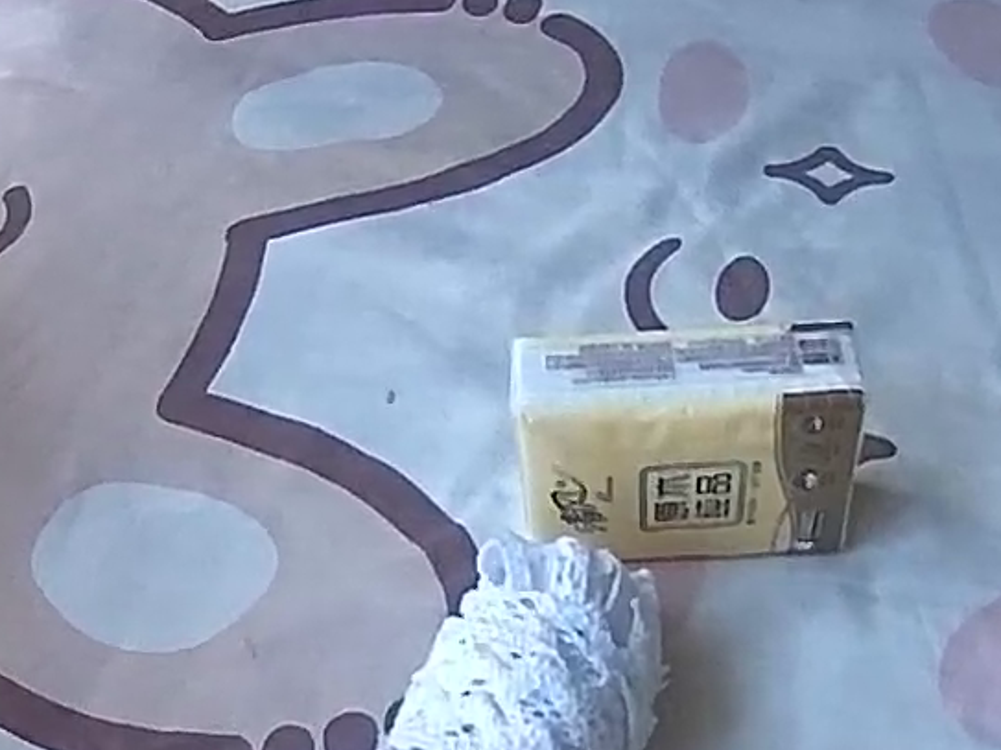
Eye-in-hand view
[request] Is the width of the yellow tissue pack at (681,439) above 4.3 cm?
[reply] yes
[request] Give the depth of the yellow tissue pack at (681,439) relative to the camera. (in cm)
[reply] 28.2 cm
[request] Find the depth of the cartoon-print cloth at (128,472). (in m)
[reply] 0.342 m
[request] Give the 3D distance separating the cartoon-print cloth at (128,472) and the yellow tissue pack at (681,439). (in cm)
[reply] 14.6 cm
